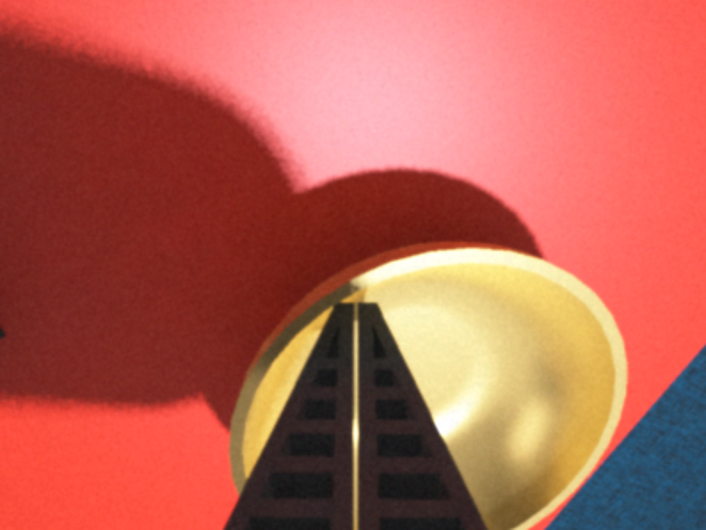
<question>Which one's further back, the bowl @ <475, 367> or the surface at <265, 486>?</question>
<answer>the bowl @ <475, 367></answer>
<question>Depth estimate for the surface at <443, 317>, please. Answer in m.</question>
<answer>roughly 0.165 m</answer>
<question>What depth would a depth sensor at the camera report for the surface at <221, 196>, in m?</question>
<answer>roughly 0.142 m</answer>
<question>What's the range from the camera to the surface at <489, 317>, in m?</question>
<answer>roughly 0.167 m</answer>
<question>Does the surface at <473, 187> or the surface at <438, 408> sit farther from the camera?</question>
<answer>the surface at <438, 408></answer>
<question>What's the distance to the surface at <404, 120> from the camera position, in m?</question>
<answer>roughly 0.142 m</answer>
<question>In the actual world, the surface at <443, 317> is how far from the bowl @ <475, 367>, in m?</question>
<answer>roughly 0.020 m</answer>
<question>Give the 3D distance separating the surface at <473, 187> and the surface at <438, 408>. Answer in m.</question>
<answer>roughly 0.064 m</answer>
